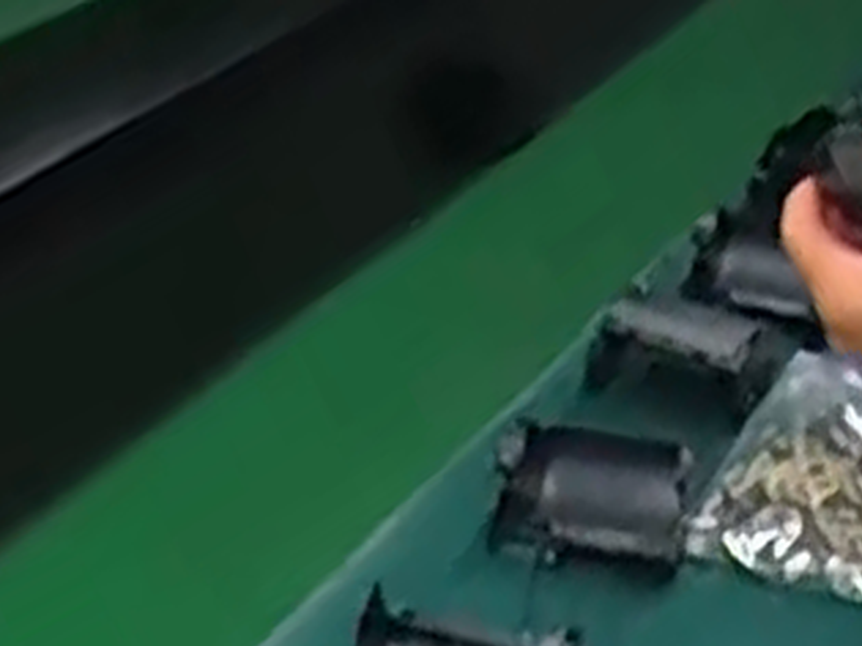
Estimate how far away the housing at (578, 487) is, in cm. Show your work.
Edge pixels: (501, 488), (686, 507)
True size ≈ 6.9 cm
Apparent size = sqrt((686 - 501)^2 + (507 - 488)^2) = 186 px
Focal length ≈ 1790 px
Distance = focal length * true size / apparent size = 1790 * 6.9 / 186 = 66.4 cm
